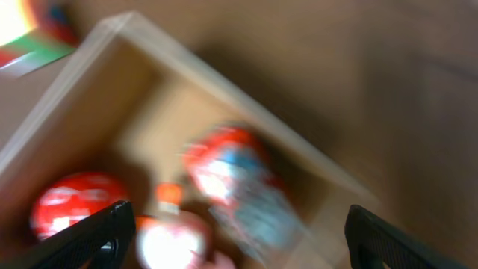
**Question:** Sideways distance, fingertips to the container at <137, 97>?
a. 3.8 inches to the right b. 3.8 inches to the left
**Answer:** b. 3.8 inches to the left

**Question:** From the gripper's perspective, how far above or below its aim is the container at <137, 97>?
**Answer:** 0.3 inches up

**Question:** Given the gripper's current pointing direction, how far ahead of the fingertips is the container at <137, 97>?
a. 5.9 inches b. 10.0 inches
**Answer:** a. 5.9 inches

